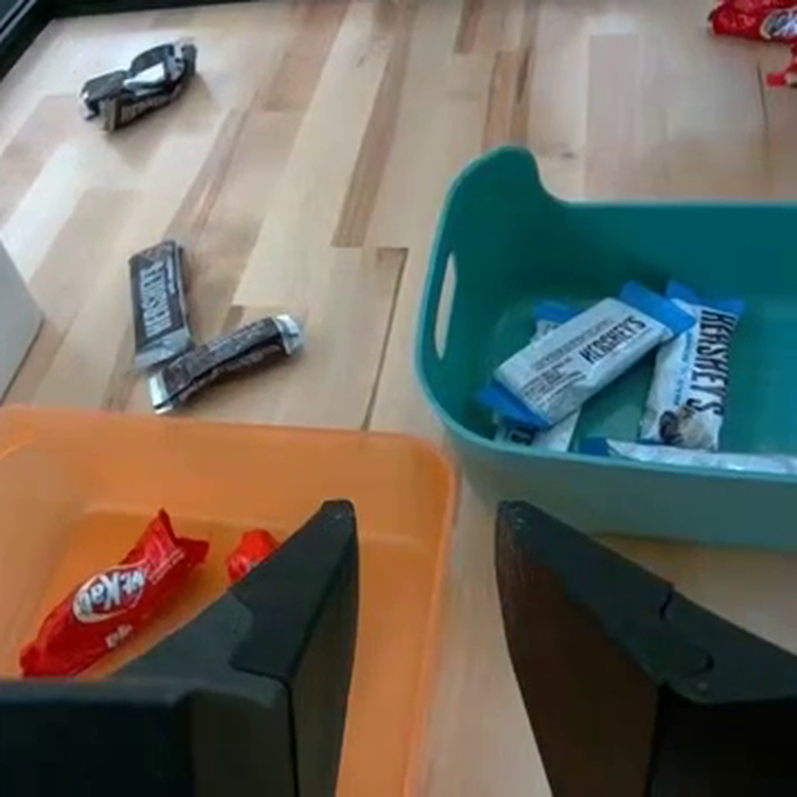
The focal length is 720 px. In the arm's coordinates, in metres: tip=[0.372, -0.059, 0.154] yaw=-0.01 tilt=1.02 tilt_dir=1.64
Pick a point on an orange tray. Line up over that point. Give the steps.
Orange tray: pixel (58, 477)
Where the gripper would land: (462, 760)
Error right in the image ≈ -0.145 m
Error up in the image ≈ 0.097 m
Image right, in the arm's axes = (cos(yaw), sin(yaw)) = (cos(-0.01), sin(-0.01)) = (1.000, -0.010)
Image up, in the arm's axes = (-sin(yaw), cos(yaw)) = (0.010, 1.000)
Move = error right × image right + error up × image up = -0.145 × (1.000, -0.010) + 0.097 × (0.010, 1.000) = (-0.144, 0.098) m
Target = tip + move = (0.372, -0.059) + (-0.144, 0.098) = (0.228, 0.039) m
Distance to move = √((-0.144)² + 0.098²) = 0.174 m
Lined up before the move (within 0.02 m)? 0.174 ≥ 0.02, so no
